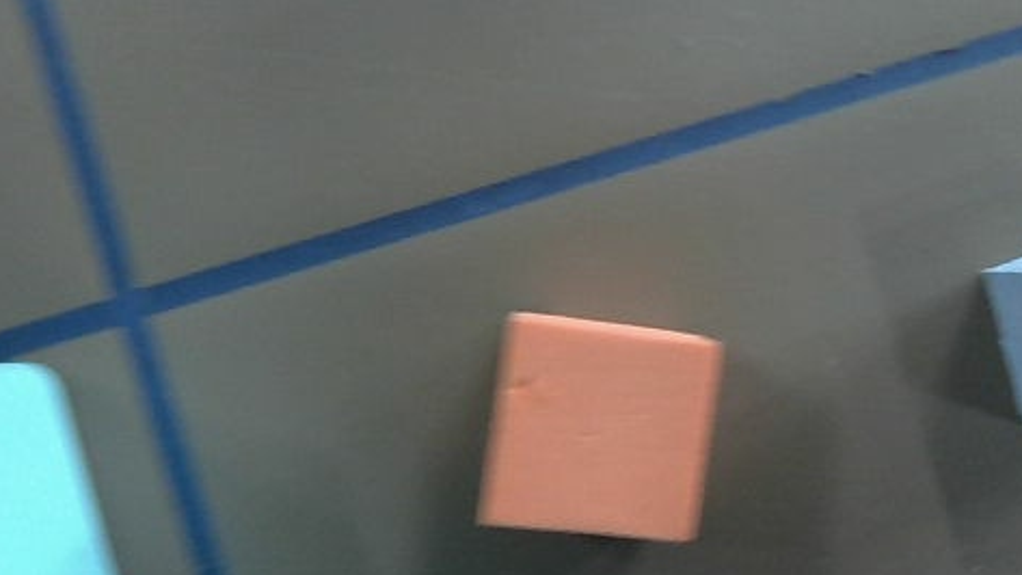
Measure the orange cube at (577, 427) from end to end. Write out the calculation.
Real size ≈ 6.5 cm
Edge pixels: (493, 416), (707, 445)
Size in pixels = sqrt((707 - 493)^2 + (445 - 416)^2) = 216 px
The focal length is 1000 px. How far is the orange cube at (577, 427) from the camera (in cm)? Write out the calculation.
Distance from the camera = focal length * real size / size in pixels = 1000 * 6.5 / 216 = 30.1 cm
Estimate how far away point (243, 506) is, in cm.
34.9
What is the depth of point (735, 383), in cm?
36.3
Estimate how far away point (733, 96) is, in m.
0.359
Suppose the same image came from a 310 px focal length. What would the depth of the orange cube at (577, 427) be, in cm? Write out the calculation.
Distance from the camera = focal length * real size / size in pixels = 310 * 6.5 / 216 = 9.3 cm
